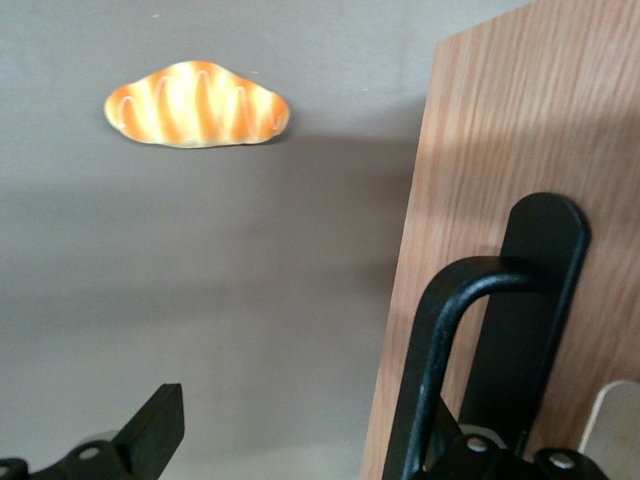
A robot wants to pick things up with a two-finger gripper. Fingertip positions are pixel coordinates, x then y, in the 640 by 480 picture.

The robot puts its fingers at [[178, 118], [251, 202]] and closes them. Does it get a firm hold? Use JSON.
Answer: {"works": false, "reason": "finger_hits_object"}

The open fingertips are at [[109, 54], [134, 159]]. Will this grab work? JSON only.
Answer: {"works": false, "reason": "slips"}

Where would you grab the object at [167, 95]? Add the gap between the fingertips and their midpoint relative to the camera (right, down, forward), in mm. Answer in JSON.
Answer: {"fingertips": [[196, 48], [208, 159]], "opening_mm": 83, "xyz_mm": [-96, -111, 308]}

